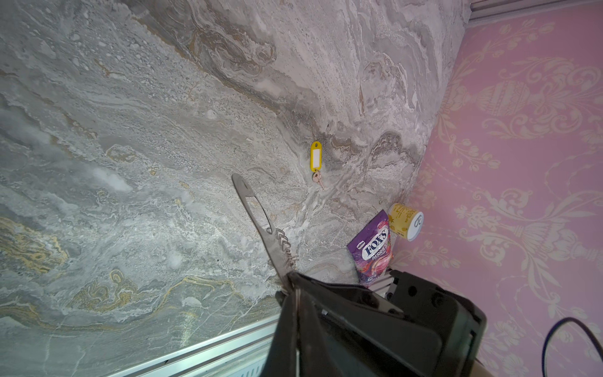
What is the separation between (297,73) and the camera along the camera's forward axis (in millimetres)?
293

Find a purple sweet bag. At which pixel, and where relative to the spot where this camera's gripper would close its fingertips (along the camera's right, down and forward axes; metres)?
[372,251], offset (0.177, 0.100, 0.415)

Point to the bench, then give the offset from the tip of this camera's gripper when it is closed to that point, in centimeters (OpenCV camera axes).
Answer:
[130, 146], offset (-16.5, -8.6, 11.3)

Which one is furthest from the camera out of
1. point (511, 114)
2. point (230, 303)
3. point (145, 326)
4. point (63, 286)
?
point (511, 114)

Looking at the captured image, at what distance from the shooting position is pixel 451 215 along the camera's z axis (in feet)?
1.946

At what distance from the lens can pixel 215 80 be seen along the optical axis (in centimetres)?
23.6

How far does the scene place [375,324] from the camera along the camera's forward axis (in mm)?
107

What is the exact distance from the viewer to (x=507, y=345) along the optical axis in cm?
49.4

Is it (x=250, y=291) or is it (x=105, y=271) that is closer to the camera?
(x=105, y=271)

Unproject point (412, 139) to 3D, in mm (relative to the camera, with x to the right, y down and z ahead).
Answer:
(284, -107, 529)

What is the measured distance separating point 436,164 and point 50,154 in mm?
765

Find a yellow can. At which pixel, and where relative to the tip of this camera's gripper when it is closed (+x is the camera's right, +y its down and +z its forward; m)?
[404,222], offset (0.261, 0.035, 0.426)

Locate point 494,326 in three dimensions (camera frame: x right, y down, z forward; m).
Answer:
(0.474, 0.322, 0.512)

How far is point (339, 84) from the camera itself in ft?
1.124

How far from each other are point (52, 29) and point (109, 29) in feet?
0.115

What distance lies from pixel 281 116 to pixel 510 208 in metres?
0.585

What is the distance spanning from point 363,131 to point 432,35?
27.0 cm

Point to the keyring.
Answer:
(316, 158)

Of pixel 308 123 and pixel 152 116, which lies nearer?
pixel 152 116

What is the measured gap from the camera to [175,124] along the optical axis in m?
0.225

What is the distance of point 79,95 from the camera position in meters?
0.179
